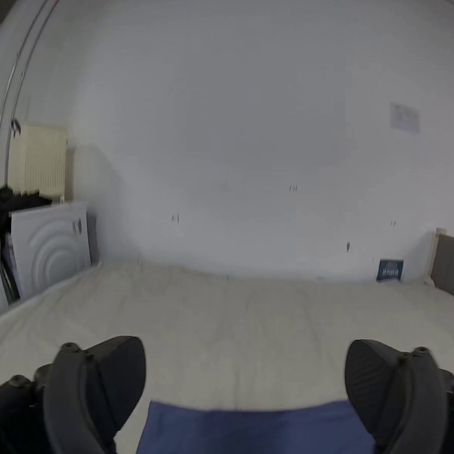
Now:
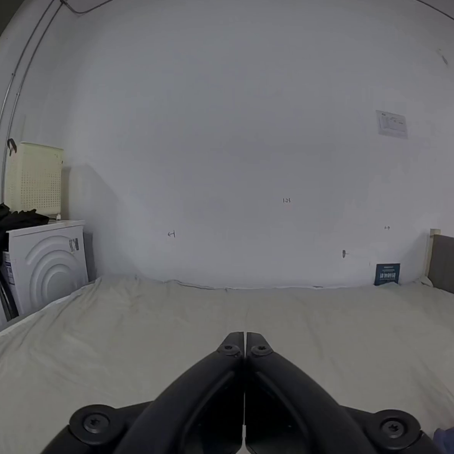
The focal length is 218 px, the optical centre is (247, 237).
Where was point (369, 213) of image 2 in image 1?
[376, 208]
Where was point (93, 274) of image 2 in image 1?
[96, 256]
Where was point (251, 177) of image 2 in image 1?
[259, 164]
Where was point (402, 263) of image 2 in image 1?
[406, 261]
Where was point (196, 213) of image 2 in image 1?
[202, 198]
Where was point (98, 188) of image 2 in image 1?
[103, 170]
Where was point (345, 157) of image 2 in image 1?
[355, 149]
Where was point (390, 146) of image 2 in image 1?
[401, 141]
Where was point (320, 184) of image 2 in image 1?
[328, 175]
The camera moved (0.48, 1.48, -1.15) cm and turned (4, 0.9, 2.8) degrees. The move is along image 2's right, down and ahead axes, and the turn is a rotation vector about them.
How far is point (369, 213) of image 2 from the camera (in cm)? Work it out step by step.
Same point in image 1: (376, 208)
Lens distortion: too large to triangulate
Estimated depth: about 111.8 cm
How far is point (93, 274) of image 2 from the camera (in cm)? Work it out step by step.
Same point in image 1: (96, 256)
Lens distortion: too large to triangulate
Estimated depth: about 129.8 cm
